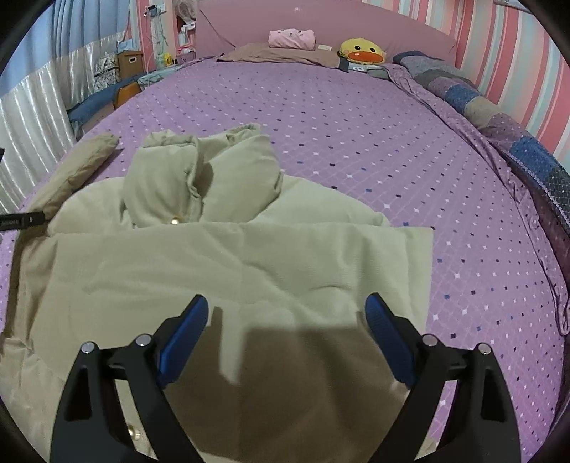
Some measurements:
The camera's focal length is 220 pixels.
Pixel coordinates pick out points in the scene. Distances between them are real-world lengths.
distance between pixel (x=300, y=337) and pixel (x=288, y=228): 3 inches
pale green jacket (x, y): (x=232, y=270)
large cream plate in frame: No
